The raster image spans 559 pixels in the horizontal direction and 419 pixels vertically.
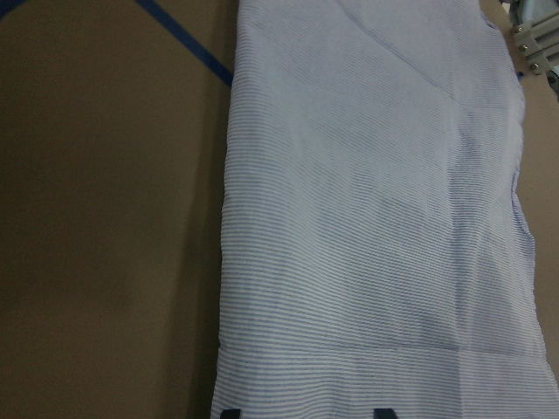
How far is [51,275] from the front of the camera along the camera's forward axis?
176 mm

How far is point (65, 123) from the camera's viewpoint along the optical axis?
0.186 m

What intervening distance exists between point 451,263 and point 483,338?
0.071 m

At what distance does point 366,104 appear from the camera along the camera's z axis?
0.296 meters

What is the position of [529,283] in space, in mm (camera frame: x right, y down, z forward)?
(245, 70, 397)

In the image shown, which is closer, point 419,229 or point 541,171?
point 419,229

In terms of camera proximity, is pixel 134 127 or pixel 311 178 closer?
pixel 134 127

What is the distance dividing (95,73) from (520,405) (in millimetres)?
399

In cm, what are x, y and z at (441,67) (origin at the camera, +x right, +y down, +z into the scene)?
(14.6, -13.1, 36.7)

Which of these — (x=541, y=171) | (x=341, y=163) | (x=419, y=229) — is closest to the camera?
(x=341, y=163)

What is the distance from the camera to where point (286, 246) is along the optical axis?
0.213m

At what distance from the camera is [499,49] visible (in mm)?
438

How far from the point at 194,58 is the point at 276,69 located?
51 millimetres

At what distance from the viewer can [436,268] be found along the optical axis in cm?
30.1

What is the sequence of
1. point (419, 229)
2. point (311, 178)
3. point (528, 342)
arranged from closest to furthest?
point (311, 178)
point (419, 229)
point (528, 342)

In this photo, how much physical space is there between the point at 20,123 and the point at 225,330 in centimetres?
13.2

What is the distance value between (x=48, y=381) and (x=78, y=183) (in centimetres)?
8.6

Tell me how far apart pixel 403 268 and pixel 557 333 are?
0.910 feet

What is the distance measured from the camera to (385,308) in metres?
0.263

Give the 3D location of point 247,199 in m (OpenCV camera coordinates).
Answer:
(-0.017, -0.006, 0.211)

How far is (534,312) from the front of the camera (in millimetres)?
393

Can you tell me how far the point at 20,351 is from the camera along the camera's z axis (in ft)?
0.544

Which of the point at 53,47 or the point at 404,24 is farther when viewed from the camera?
the point at 404,24
